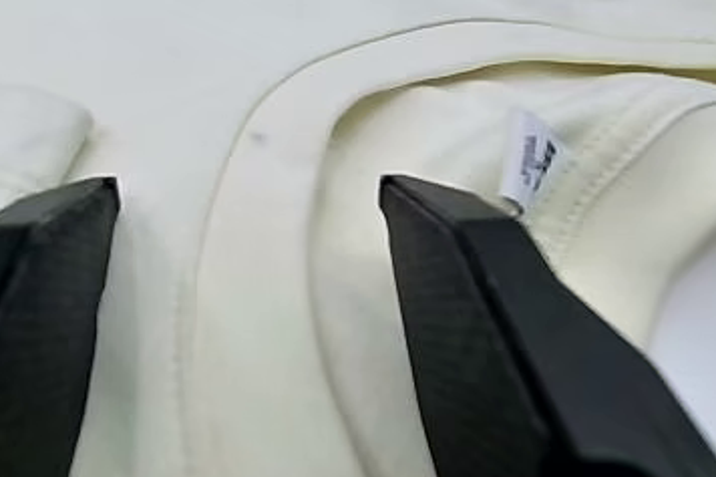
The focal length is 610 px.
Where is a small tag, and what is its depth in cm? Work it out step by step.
Location: (531, 155)
Opposite edges: (504, 160), (558, 168)
Size in pixels = √((558 - 504)² + (168 - 160)²) = 55 px
True size ≈ 1.0 cm
Depth = focal length × true size / size in pixels = 610 × 1.0 / 55 = 11.1 cm
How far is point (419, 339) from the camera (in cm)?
7.2
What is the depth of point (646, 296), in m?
0.11
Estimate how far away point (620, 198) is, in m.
0.12
